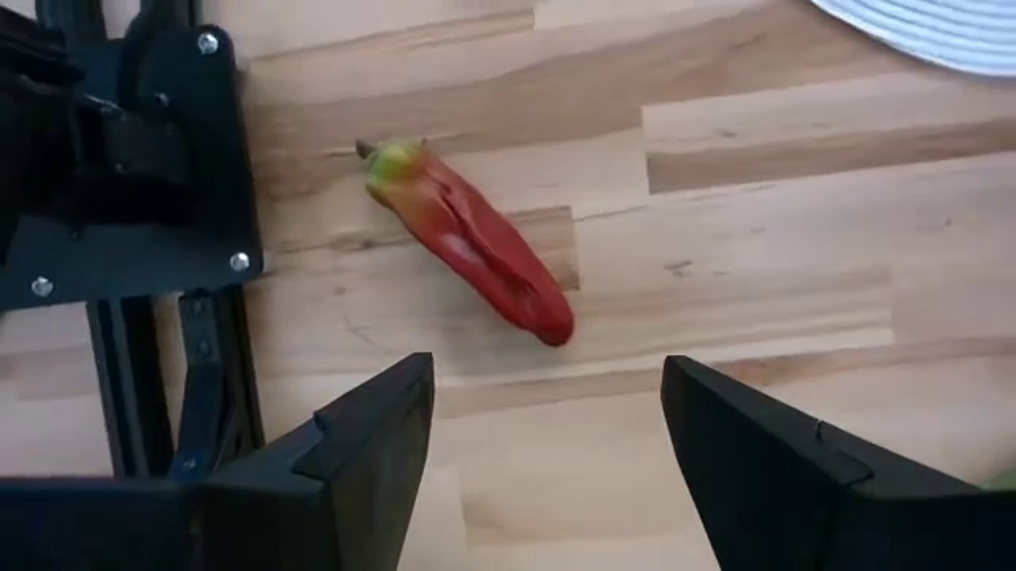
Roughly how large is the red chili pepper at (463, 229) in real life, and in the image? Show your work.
Physical size: about 12.7 cm
Edges: (376, 147), (572, 331)
Size in the image = sqrt((572 - 376)^2 + (331 - 147)^2) = 269 px
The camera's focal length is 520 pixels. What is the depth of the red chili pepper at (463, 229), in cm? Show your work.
Depth = focal length * physical size / size in the image = 520 * 12.7 / 269 = 24.6 cm
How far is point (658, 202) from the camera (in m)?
0.259
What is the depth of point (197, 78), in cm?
24.5
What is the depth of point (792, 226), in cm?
25.4
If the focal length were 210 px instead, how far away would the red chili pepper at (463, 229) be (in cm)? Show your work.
Depth = focal length * physical size / size in the image = 210 * 12.7 / 269 = 9.9 cm
